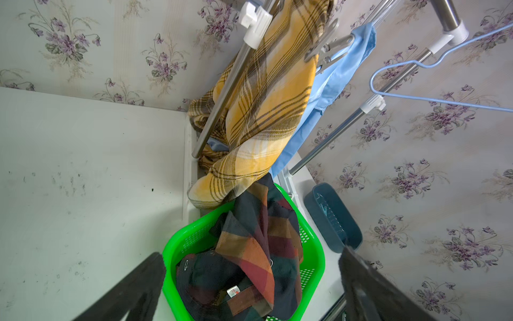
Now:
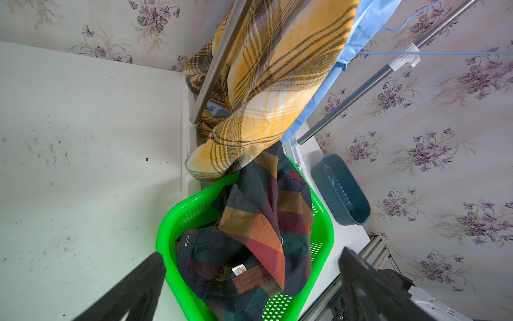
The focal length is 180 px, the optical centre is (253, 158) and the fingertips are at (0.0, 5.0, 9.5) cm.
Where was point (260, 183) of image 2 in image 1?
[252, 211]
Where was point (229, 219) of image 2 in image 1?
[225, 242]
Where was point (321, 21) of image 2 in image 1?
[290, 92]
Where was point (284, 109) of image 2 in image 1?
[267, 152]
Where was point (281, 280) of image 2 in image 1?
[270, 299]
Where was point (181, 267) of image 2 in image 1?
[180, 291]
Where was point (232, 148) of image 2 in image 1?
[227, 181]
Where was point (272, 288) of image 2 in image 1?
[262, 307]
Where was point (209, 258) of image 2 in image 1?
[206, 282]
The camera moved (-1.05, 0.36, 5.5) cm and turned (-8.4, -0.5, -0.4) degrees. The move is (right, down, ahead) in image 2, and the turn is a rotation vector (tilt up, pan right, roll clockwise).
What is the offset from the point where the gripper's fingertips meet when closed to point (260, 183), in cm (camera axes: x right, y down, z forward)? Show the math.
Same point in image 1: (252, 211)
Lens distortion: small
Corrected for the turn = (252, 211) rotated by (8.4, 0.5, 0.4) degrees = (253, 183)
Shift in x = 253 - 260 = -7 px, too small to triangulate
Depth: about 30.2 cm
Right of the camera: about 1.1 cm
Down from the camera: about 4.0 cm
Offset = (right, down, depth) - fingertips = (1.1, 4.0, 30.2) - (0.0, 5.0, 9.5) = (1.1, -1.0, 20.7) cm
Between the fingers? no
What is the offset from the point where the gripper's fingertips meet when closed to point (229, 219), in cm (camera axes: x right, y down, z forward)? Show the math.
Same point in image 1: (225, 242)
Lens distortion: small
Corrected for the turn = (225, 242) rotated by (8.4, 0.5, 0.4) degrees = (228, 211)
Shift in y = 211 - 219 = -8 px, too small to triangulate
Depth: about 26.0 cm
Right of the camera: about -3.5 cm
Down from the camera: about 8.2 cm
Offset = (right, down, depth) - fingertips = (-3.5, 8.2, 26.0) - (0.0, 5.0, 9.5) = (-3.5, 3.2, 16.5) cm
Between the fingers? no
